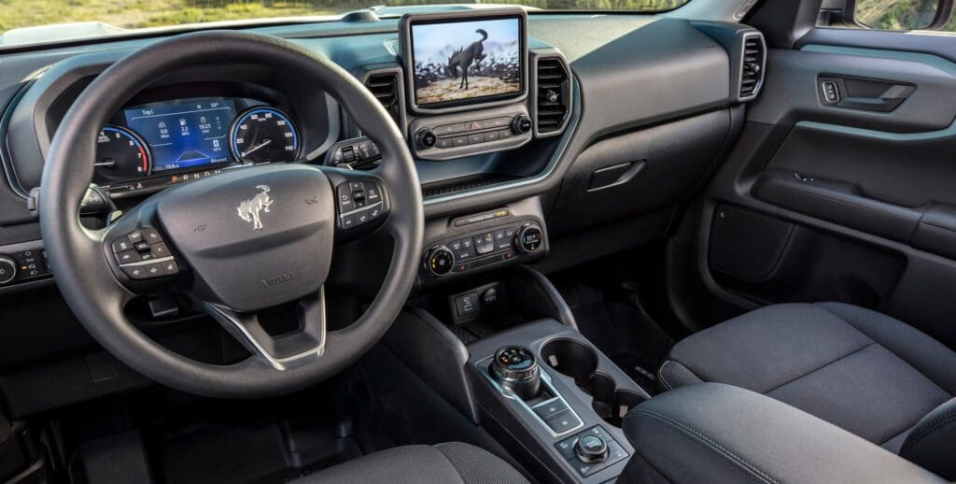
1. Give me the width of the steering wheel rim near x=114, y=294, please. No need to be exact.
39cm
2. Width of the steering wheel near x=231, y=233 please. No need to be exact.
38cm
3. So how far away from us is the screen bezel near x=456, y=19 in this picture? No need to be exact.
152cm
